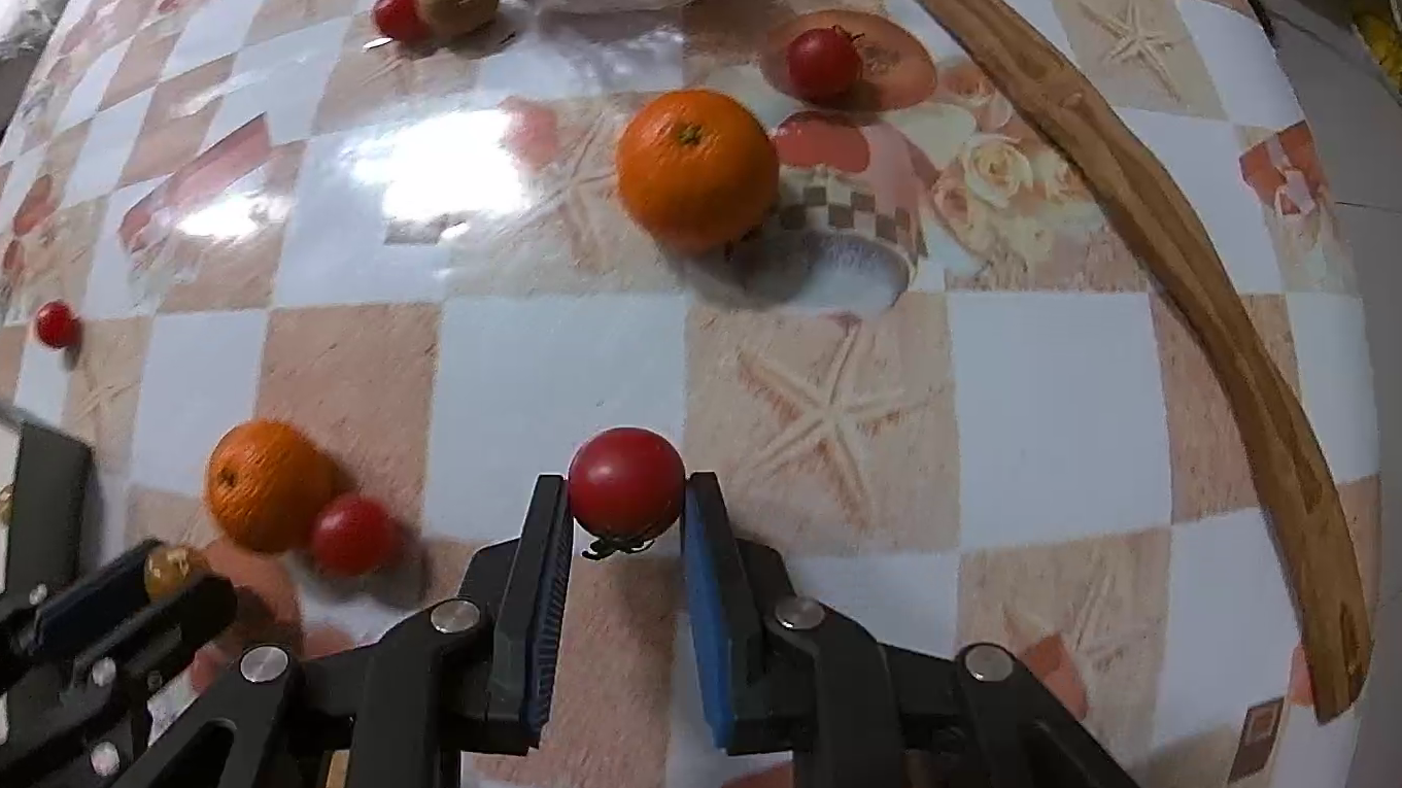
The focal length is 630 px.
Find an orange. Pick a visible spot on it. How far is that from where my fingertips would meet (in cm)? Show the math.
Where the fingertips would meet: pixel (628, 510), depth ≈ 12.9 cm
Orange: pixel (697, 170), depth ≈ 13.2 cm
Forward = object depth - fingertip depth = 13.2 - 12.9 = 0.3 cm
Right of the fingertips ≈ 1.5 cm
Down from the fingertips ≈ -7.2 cm
Straight-line distance = sqrt(forward^2 + right^2 + down^2) = sqrt(0.3^2 + 1.5^2 + (-7.2)^2) = 7.4 cm
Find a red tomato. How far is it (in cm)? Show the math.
Pixel: (628, 472)
Opposite edges: (568, 482), (684, 482)
Apparent size = 684 - 568 = 116 px
Physical size ≈ 2.1 cm
Depth = focal length * physical size / apparent size = 630 * 2.1 / 116 = 11.4 cm
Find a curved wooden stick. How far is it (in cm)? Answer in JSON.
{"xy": [1035, 77], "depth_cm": 14.2}
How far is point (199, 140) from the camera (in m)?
0.215
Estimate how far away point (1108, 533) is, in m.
0.117
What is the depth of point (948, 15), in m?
0.156
